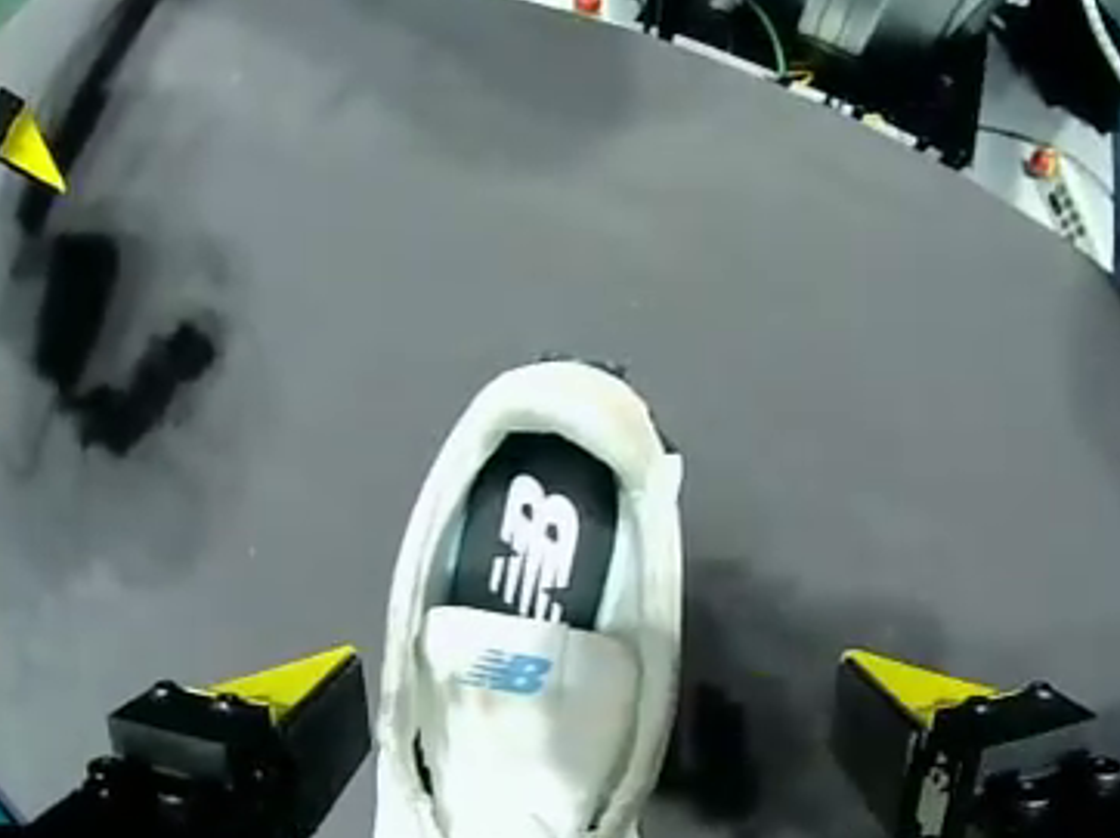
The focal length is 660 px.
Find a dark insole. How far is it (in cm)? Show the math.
Position in the image: (539, 530)
Edge pixels: (468, 513), (614, 540)
Apparent span = √((614 - 468)² + (540 - 513)²) = 148 px
True span ≈ 4.7 cm
Depth = focal length · true span / apparent span = 660 · 4.7 / 148 = 21.0 cm
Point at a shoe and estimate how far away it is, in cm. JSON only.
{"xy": [533, 623], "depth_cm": 19.2}
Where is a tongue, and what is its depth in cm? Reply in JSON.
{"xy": [524, 737], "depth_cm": 18.3}
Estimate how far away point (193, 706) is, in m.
0.066
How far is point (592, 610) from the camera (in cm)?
20.3
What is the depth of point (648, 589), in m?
0.196
